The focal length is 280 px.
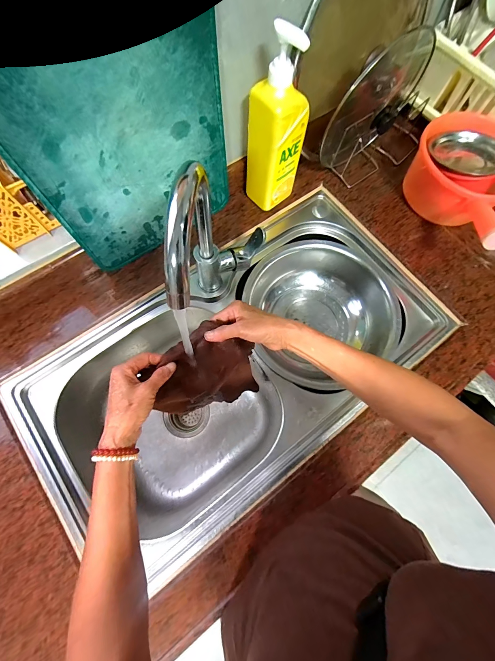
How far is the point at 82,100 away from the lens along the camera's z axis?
1.075 feet

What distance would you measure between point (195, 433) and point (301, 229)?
1.763 ft

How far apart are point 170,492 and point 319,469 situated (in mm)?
365

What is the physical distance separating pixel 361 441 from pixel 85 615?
41.8cm

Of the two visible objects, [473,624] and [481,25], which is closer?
[473,624]

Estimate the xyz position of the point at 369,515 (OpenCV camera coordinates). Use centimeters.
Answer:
(16.3, 24.8, 37.9)

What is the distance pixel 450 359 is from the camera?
0.54 m

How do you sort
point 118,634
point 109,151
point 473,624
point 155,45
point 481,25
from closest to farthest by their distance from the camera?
point 473,624 < point 118,634 < point 155,45 < point 109,151 < point 481,25

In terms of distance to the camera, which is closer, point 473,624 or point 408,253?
point 473,624

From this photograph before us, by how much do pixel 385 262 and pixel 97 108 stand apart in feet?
1.88

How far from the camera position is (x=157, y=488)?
636 mm

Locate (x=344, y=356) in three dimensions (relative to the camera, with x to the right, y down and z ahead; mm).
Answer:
(118, 32, 345)

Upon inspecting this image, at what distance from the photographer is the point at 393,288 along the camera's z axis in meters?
0.62

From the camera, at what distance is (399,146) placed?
721 mm

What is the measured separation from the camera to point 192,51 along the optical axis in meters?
0.36

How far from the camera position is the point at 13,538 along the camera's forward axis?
0.42 m

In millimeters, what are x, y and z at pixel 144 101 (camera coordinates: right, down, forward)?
(-135, -299, 369)

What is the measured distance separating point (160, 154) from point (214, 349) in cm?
31.5

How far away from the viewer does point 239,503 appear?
463 millimetres

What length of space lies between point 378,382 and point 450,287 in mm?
406

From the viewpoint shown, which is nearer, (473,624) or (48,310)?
(473,624)

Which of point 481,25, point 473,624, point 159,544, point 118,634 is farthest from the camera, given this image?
point 481,25

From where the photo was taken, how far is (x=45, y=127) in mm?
326
